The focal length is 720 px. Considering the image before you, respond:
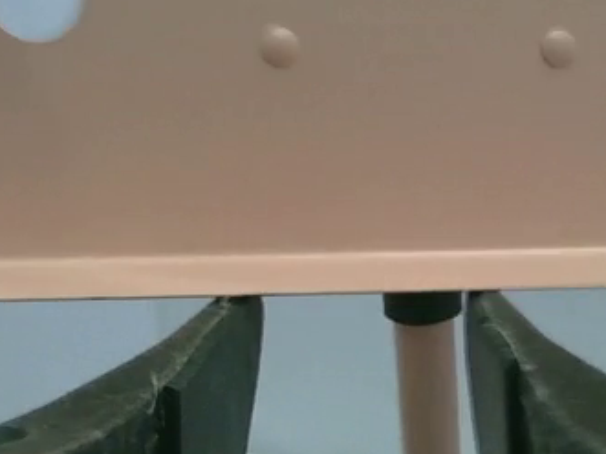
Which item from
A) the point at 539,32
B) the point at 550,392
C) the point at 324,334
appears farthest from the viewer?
the point at 324,334

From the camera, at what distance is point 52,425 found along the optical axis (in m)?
0.082

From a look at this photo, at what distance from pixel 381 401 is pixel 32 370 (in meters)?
0.424

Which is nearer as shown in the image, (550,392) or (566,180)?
(550,392)

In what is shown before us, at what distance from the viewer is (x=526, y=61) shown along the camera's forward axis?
0.466 feet

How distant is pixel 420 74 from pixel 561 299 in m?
0.551

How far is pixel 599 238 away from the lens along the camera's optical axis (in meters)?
0.143

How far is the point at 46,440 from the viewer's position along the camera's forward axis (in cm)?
7.6

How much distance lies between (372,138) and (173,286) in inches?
1.92

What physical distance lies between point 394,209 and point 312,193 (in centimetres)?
1.7

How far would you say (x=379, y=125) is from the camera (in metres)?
0.145

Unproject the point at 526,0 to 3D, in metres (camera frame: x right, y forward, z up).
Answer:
(0.046, 0.141, 0.046)

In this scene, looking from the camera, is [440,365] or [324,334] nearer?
[440,365]

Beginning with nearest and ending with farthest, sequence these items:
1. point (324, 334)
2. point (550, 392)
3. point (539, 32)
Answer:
1. point (550, 392)
2. point (539, 32)
3. point (324, 334)

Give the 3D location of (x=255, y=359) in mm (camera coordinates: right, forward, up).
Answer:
(-9, 140, -25)

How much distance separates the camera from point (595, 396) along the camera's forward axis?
0.274 ft

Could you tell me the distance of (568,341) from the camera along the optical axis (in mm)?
643

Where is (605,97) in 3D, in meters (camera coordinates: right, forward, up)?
(0.062, 0.141, 0.027)

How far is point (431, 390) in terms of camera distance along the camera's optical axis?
149 mm

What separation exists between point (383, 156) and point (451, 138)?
14 mm

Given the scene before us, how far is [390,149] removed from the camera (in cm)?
14.5

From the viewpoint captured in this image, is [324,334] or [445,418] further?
[324,334]
